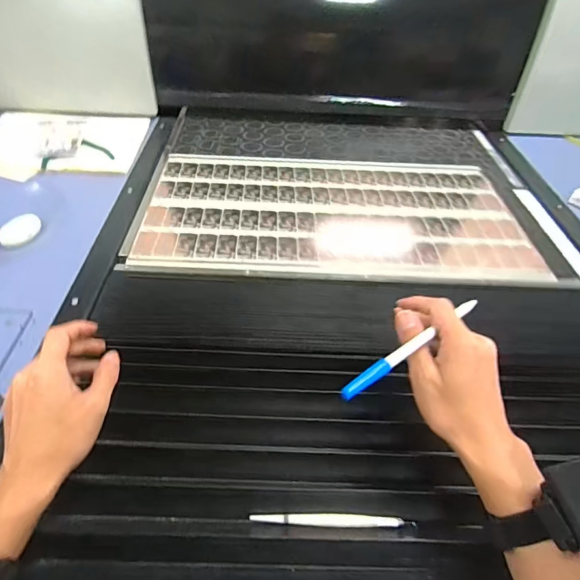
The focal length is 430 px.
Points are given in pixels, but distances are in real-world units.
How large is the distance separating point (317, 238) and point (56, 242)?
398 millimetres

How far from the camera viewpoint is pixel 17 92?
913mm

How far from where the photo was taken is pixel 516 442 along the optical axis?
34.5 centimetres

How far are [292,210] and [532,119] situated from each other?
2.178 ft

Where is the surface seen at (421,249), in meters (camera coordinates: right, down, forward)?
(0.202, -0.062, 0.671)

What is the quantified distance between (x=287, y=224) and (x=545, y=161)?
0.59 meters

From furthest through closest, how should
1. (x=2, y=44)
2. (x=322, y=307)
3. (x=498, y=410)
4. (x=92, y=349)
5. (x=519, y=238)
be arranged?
(x=2, y=44) → (x=519, y=238) → (x=322, y=307) → (x=92, y=349) → (x=498, y=410)

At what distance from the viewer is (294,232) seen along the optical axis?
68.3 cm

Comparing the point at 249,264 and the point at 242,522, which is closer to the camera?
the point at 242,522

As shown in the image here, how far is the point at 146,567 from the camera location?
35.3cm

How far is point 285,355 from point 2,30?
0.89 m

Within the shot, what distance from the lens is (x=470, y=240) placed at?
69.6 cm

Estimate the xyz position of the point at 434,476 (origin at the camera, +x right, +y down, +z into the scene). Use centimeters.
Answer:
(13.3, 17.3, 39.8)

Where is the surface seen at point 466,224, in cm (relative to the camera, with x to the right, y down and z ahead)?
(29.4, -10.9, 73.0)

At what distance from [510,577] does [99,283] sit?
0.54 metres

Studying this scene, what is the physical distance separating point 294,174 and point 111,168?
342mm

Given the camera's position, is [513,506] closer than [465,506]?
Yes

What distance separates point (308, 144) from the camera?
0.92m

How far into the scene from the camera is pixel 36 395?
33.5 cm

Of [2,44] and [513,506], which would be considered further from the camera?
[2,44]

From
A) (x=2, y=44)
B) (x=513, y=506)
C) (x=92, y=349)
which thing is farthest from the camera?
(x=2, y=44)

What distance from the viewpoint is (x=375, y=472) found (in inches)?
16.45

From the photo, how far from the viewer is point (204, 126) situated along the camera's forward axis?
944 mm
